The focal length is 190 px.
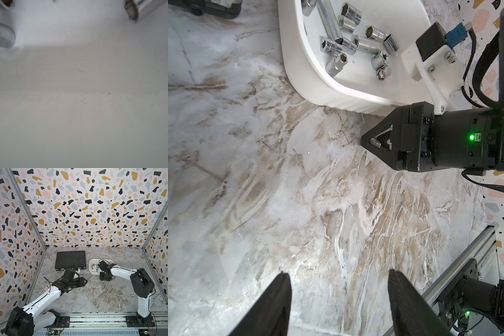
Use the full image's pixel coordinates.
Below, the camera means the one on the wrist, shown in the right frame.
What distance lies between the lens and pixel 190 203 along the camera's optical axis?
0.155 metres

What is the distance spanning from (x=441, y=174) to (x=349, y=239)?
282 millimetres

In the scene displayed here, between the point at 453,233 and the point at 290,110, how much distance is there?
43.4 centimetres

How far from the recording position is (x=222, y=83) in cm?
17.8

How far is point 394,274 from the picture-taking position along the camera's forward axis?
3.42 inches

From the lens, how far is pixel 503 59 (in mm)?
121

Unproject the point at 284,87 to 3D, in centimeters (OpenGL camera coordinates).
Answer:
(-5.7, 8.3, -21.4)

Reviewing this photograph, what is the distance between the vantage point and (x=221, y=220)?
0.167 metres

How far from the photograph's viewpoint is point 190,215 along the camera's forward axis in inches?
6.09

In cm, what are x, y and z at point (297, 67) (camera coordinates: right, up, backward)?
(-3.6, 8.9, -18.3)

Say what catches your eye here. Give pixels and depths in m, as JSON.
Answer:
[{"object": "chrome bar", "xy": [328, 21], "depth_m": 0.247}]

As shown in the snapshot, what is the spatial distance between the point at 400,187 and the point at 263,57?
0.862 ft

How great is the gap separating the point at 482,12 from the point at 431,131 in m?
0.654

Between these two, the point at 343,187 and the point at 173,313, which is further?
the point at 343,187

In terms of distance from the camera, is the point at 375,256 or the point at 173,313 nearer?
the point at 173,313

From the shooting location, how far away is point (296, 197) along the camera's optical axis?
0.210 metres

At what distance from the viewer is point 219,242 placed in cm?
16.4

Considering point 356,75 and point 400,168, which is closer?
point 400,168
